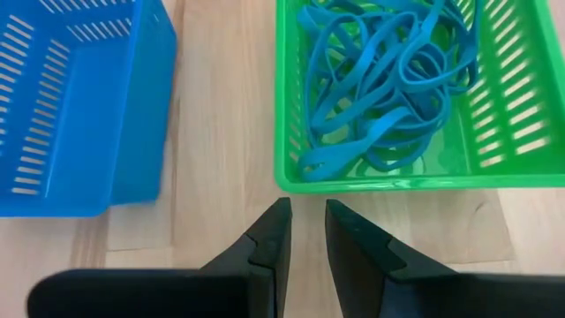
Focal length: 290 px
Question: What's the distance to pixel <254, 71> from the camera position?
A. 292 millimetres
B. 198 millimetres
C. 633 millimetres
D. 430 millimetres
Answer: B

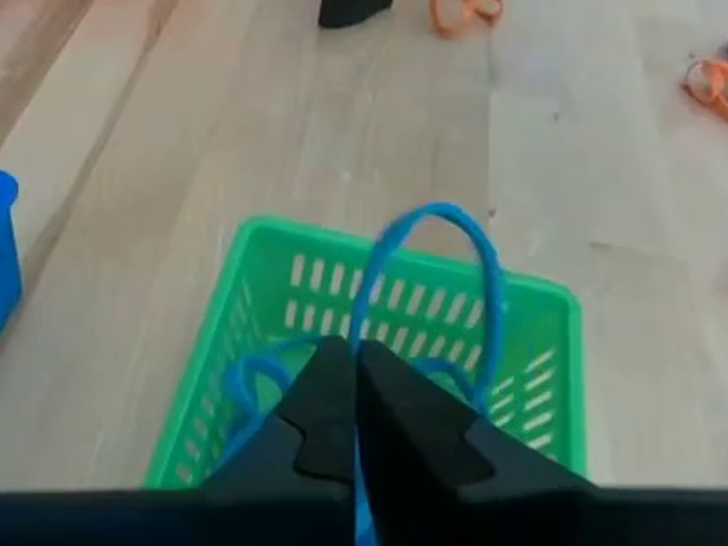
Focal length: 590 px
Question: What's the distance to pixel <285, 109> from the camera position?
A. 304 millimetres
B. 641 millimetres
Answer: A

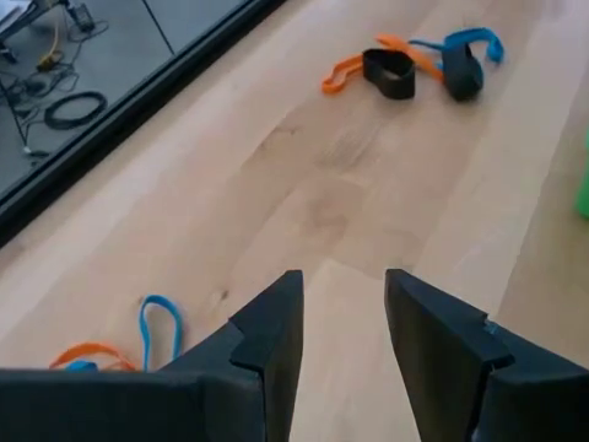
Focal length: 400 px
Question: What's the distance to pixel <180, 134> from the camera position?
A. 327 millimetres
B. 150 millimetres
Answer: A

